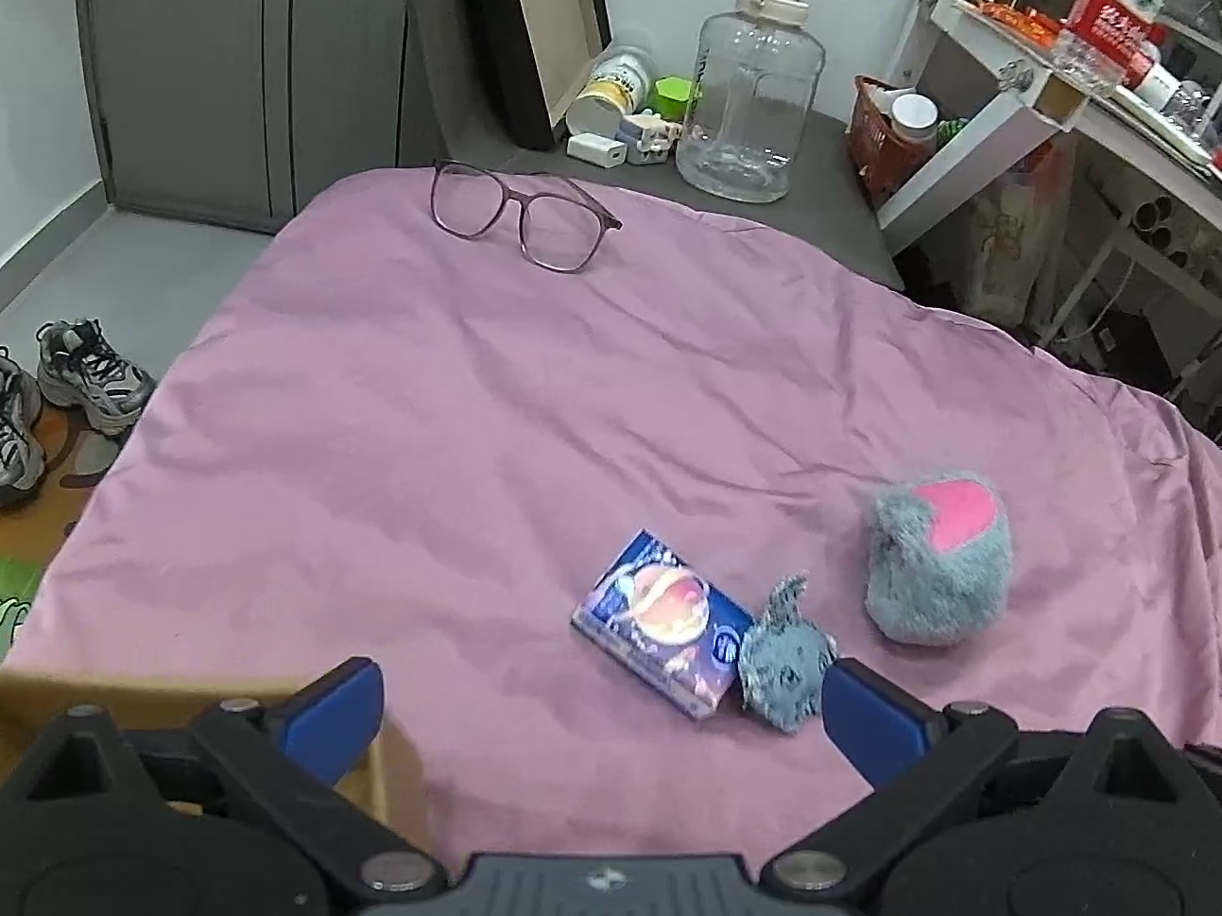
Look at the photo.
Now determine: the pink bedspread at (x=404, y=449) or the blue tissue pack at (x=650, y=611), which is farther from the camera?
the pink bedspread
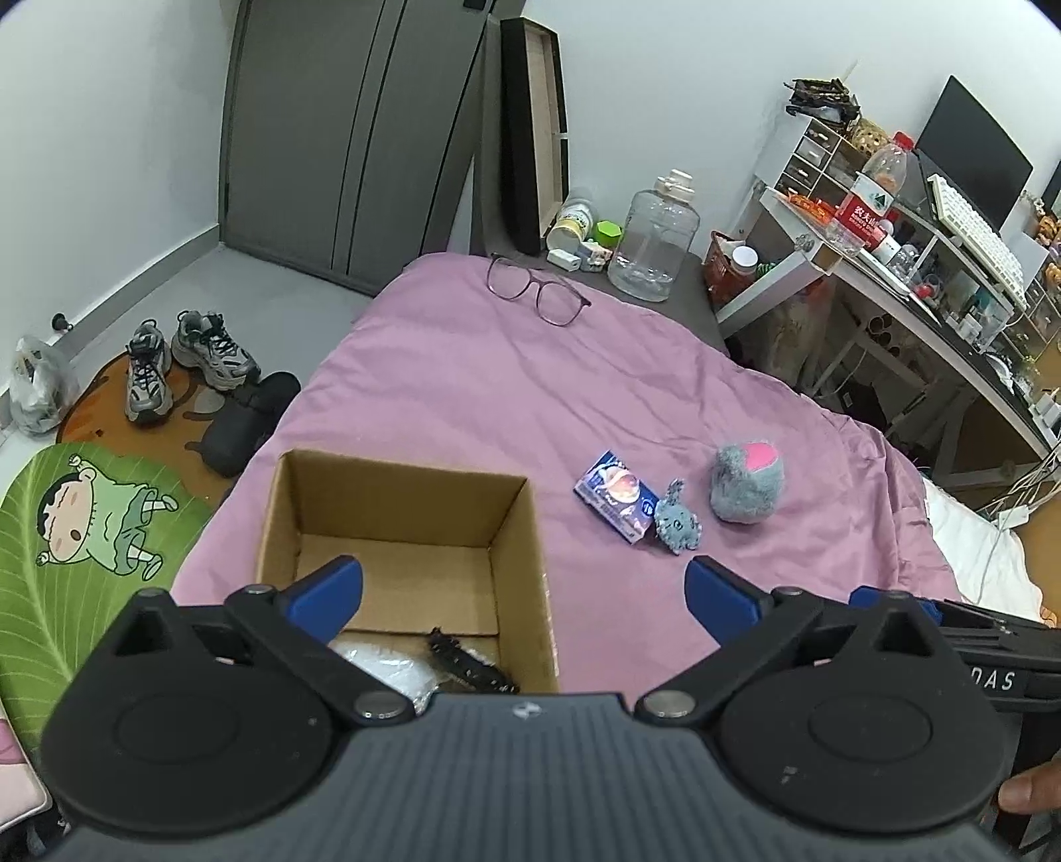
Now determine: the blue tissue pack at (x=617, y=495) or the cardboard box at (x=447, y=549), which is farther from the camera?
the blue tissue pack
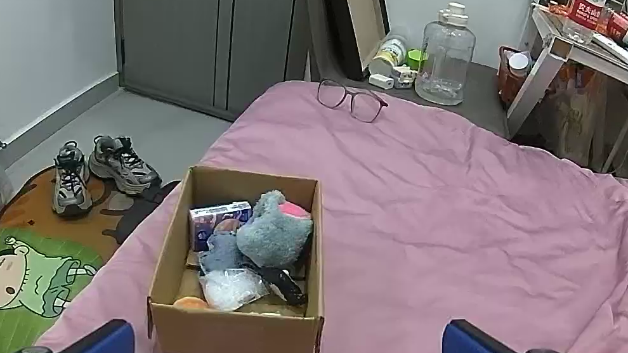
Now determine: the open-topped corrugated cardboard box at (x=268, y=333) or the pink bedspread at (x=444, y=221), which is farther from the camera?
the pink bedspread
